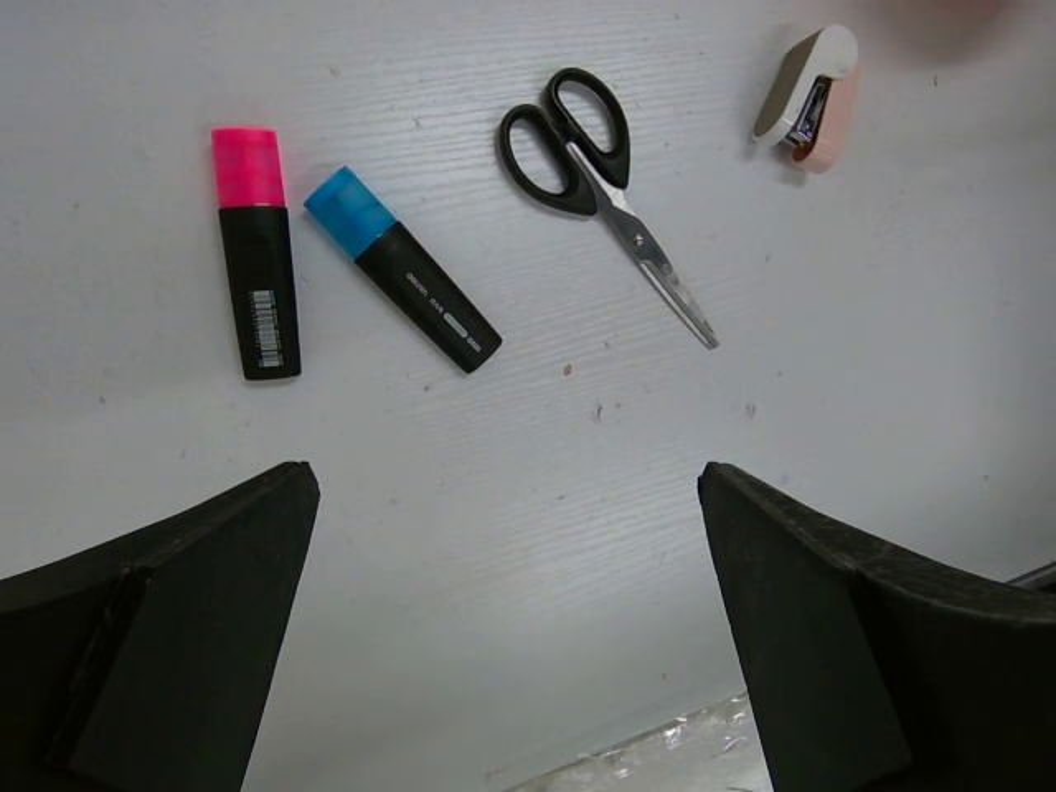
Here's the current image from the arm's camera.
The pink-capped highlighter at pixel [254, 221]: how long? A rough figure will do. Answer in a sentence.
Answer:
The real-world length of the pink-capped highlighter at pixel [254, 221] comes to approximately 10 cm.
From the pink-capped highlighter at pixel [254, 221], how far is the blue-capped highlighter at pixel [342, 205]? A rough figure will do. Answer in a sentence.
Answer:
The straight-line distance between the pink-capped highlighter at pixel [254, 221] and the blue-capped highlighter at pixel [342, 205] is 4 cm.
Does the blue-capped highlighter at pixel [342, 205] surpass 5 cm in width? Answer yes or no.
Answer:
no
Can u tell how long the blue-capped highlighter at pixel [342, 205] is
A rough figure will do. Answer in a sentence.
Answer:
Along its longest axis, the blue-capped highlighter at pixel [342, 205] measures 10 cm.
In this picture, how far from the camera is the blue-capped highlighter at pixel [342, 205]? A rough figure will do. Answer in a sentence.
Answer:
Seen from the camera, the blue-capped highlighter at pixel [342, 205] lies at a depth of 28 cm.
